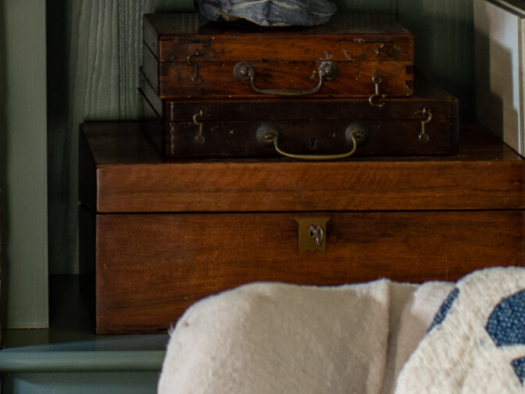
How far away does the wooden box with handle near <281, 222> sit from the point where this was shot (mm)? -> 1920 mm
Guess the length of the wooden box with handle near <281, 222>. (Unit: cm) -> 38.9 cm
